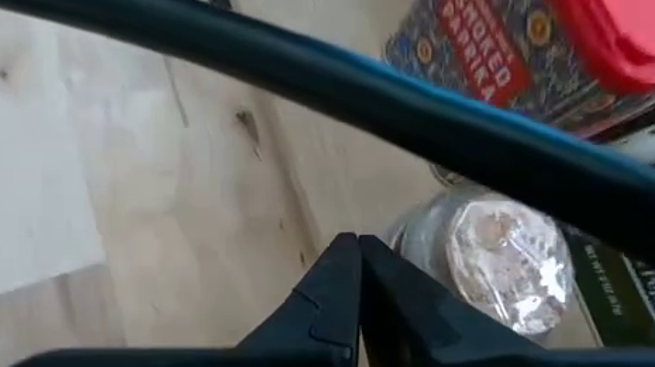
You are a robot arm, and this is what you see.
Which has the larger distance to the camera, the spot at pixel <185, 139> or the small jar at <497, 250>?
I'd go with the spot at pixel <185, 139>.

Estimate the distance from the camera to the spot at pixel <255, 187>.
Roughly 20 cm.

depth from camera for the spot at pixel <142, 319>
Around 17 cm.

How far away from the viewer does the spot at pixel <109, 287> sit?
Estimated at 17 cm.

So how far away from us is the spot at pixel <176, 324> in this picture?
Depth: 17 cm.

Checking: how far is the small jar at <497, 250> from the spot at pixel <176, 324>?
Estimated: 12 cm.

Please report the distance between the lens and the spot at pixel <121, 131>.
Depth: 19 cm.

